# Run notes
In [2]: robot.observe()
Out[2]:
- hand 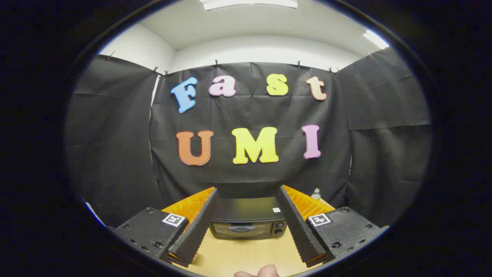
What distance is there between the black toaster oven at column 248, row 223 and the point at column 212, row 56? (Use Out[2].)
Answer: Roughly 61.9 inches
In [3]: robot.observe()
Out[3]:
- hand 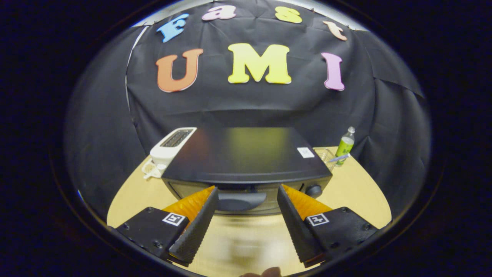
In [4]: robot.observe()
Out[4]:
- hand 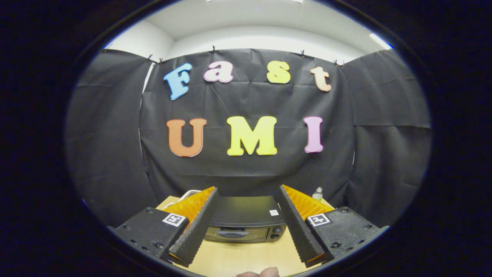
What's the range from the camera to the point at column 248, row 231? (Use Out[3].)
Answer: Roughly 8.4 inches
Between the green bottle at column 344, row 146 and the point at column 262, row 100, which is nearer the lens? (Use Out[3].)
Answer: The green bottle at column 344, row 146
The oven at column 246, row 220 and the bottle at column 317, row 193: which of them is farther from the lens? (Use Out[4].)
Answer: The bottle
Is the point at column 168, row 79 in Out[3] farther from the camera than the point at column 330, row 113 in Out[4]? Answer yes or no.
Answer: No
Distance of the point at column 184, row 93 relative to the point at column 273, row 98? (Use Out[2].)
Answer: Roughly 30.8 inches
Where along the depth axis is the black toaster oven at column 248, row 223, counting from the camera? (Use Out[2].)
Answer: Roughly 14.3 inches
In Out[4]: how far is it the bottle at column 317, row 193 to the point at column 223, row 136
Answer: Roughly 27.9 inches
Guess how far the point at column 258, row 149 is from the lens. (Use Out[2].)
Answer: Roughly 35.4 inches
